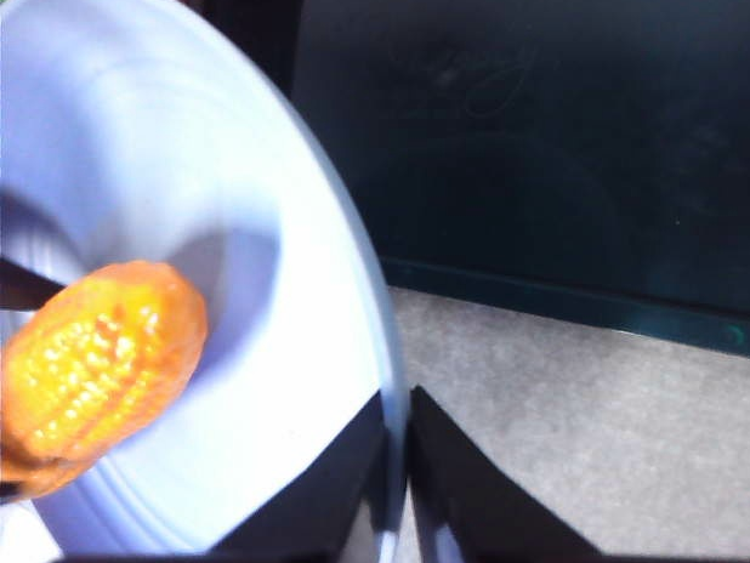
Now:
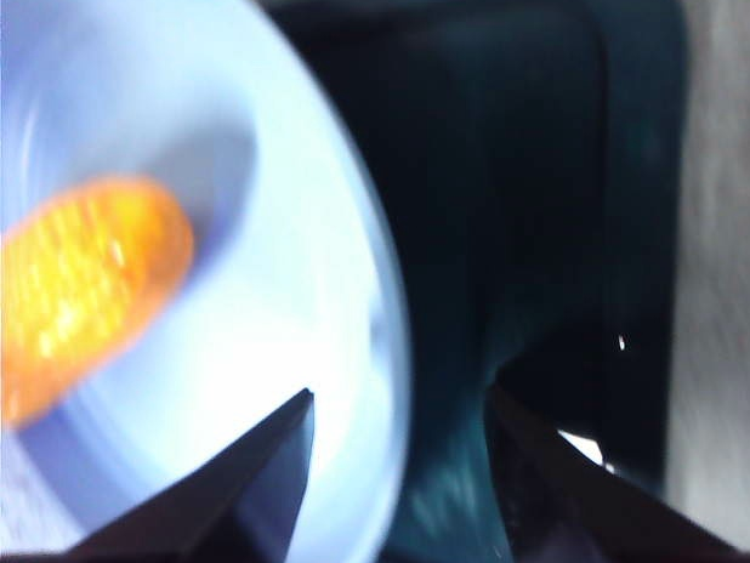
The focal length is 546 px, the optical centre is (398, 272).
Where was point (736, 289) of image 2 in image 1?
out of view
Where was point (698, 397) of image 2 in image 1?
out of view
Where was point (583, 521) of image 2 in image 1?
on the gripper
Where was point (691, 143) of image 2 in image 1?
out of view
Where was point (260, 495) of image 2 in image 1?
on the gripper
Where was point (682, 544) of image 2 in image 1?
on the gripper
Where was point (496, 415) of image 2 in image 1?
on the gripper
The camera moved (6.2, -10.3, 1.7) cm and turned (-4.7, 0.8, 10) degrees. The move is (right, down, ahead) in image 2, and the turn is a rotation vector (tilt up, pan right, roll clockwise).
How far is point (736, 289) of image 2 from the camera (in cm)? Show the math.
Match in image 1: out of view, so can't triangulate
Depth by eye: about 9.8 cm
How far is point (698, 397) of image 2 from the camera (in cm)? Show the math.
Match in image 1: out of view, so can't triangulate
Depth by eye: about 10.6 cm
